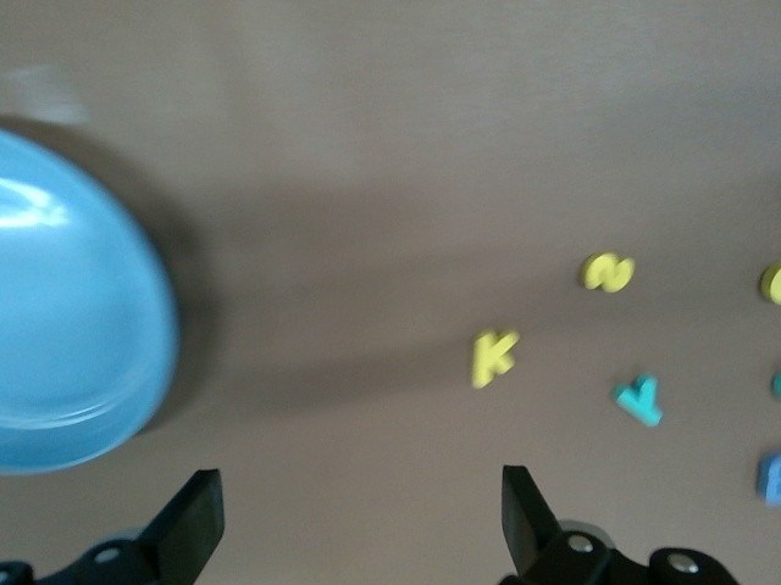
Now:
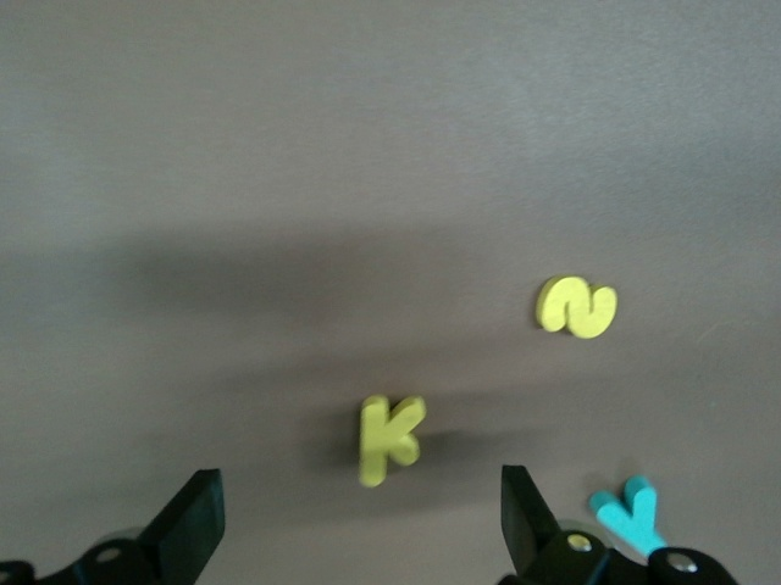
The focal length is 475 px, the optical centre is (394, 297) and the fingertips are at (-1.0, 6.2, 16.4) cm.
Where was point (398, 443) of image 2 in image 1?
[495, 361]
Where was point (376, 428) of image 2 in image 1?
[483, 352]
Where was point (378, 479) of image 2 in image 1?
[484, 383]
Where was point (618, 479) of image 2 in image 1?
[631, 376]
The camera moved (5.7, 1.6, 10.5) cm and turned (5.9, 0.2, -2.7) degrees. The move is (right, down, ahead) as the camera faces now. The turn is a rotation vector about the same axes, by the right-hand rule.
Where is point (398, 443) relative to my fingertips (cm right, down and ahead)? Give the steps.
Match in image 1: (495, 361)
Lens distortion: small
Without the rotation = (495, 361) rotated by (-5.9, -0.2, 2.7) degrees = (491, 416)
Disparity in x = 491 - 398 = 93 px
Pixels from centre = 491 - 394 = 97 px
Depth = (focal length × move right - pixels from centre × move ahead) / disparity = (475 × 5.7 - 97 × 10.5) / 93 = (2707.5 - 1018.5) / 93 = 1689 / 93 = 18.2 cm
Right of the camera = (x - centre x) × depth / focal length = (398 - 394) × 18.2 / 475 = 0.2 cm
Down from the camera = (y - centre y) × depth / focal length = (443 - 297) × 18.2 / 475 = 5.6 cm
From the fingertips = (right, down, depth) - fingertips = (0.2, 5.6, 18.2) - (-1.0, 6.2, 16.4) = (1.2, -0.6, 1.8) cm
If I closed now, would that point be between the fingertips? no
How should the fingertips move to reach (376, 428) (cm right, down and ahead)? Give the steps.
Match in image 1: (483, 352)
Lens distortion: small
Without the rotation = (483, 352) rotated by (-5.9, -0.2, 2.7) degrees = (479, 406)
Disparity in x = 479 - 376 = 103 px
Pixels from centre = 479 - 394 = 85 px
Depth = (focal length × move right - pixels from centre × move ahead) / disparity = (475 × 5.7 - 85 × 10.5) / 103 = (2707.5 - 892.5) / 103 = 1815 / 103 = 17.6 cm
Right of the camera = (x - centre x) × depth / focal length = (376 - 394) × 17.6 / 475 = -0.7 cm
Down from the camera = (y - centre y) × depth / focal length = (428 - 297) × 17.6 / 475 = 4.9 cm
From the fingertips = (right, down, depth) - fingertips = (-0.7, 4.9, 17.6) - (-1.0, 6.2, 16.4) = (0.3, -1.3, 1.2) cm
If I closed now, would that point be between the fingertips? maybe
